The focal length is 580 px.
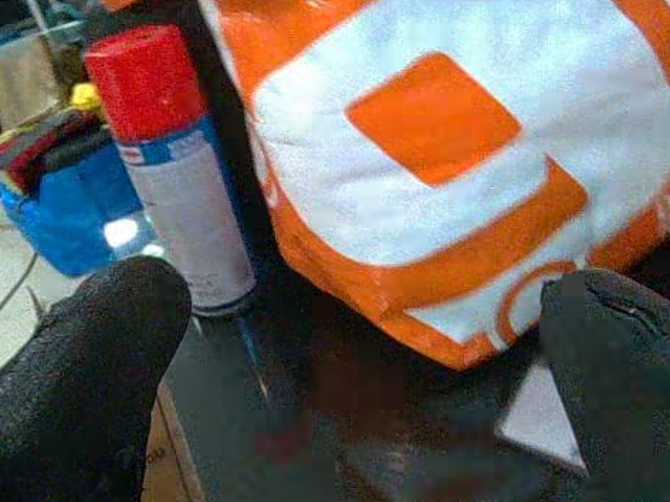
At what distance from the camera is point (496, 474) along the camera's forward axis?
0.994 ft

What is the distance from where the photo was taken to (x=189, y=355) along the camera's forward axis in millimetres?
413

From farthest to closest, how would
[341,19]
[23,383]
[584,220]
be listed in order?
[584,220]
[341,19]
[23,383]

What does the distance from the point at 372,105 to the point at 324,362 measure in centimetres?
17.4

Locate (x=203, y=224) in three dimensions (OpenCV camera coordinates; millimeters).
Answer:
(-94, -19, 415)

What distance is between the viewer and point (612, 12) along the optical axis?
28.9cm

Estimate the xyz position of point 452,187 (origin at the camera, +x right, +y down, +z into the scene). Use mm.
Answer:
(60, -33, 302)

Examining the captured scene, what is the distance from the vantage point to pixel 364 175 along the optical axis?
0.306 metres

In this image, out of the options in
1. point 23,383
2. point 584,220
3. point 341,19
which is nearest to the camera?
point 23,383

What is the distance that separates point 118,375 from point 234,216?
35.8cm

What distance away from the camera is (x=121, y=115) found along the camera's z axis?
372mm

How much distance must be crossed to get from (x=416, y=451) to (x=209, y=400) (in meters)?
0.140

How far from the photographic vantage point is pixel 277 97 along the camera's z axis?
0.303 m

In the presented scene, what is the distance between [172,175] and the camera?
0.391 meters

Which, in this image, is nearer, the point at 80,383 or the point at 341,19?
the point at 80,383

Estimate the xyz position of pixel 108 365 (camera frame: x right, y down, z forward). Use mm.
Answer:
(-29, 15, 73)

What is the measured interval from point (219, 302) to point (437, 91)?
240 millimetres

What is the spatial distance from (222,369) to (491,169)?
22.1cm

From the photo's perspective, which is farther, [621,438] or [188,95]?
[188,95]

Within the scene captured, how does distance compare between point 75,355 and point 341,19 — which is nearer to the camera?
point 75,355

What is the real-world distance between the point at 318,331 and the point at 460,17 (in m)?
0.221

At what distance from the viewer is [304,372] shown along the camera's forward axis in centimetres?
37.6

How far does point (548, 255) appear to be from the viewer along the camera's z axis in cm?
32.9
